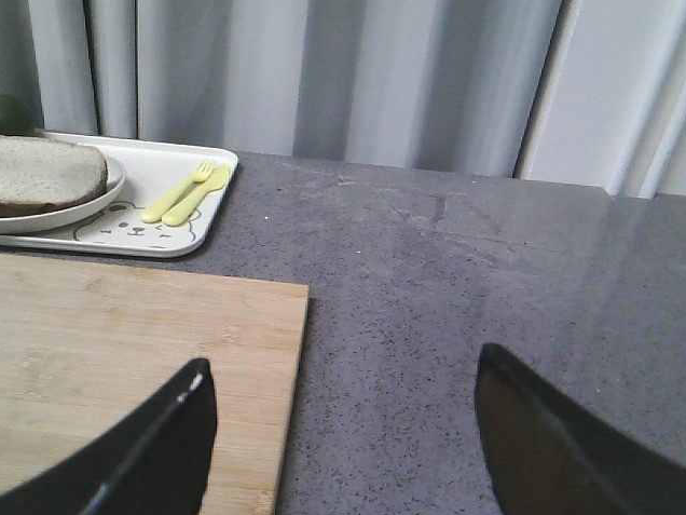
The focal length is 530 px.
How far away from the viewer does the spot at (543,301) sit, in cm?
It's roughly 50.7 centimeters from the lens.
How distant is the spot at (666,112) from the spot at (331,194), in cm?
My estimate is 44.4 centimeters.
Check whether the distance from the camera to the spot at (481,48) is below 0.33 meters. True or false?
False
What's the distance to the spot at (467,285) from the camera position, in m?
Around 0.517 meters.
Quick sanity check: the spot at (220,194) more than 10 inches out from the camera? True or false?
True
